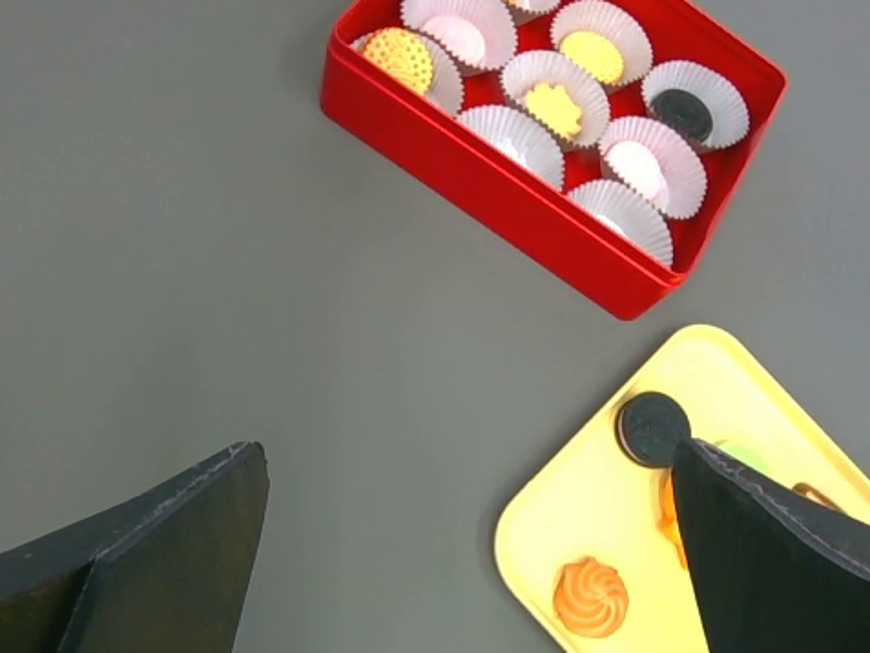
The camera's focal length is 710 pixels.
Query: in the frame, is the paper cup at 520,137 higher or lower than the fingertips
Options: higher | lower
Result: higher
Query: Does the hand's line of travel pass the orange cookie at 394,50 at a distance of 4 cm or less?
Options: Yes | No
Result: No
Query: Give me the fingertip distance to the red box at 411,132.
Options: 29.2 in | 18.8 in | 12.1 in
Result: 12.1 in
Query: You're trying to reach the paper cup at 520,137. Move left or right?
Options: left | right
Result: right
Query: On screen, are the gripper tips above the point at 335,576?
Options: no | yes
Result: yes
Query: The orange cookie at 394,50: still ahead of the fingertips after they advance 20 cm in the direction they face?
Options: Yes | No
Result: Yes
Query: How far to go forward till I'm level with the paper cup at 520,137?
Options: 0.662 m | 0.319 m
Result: 0.319 m
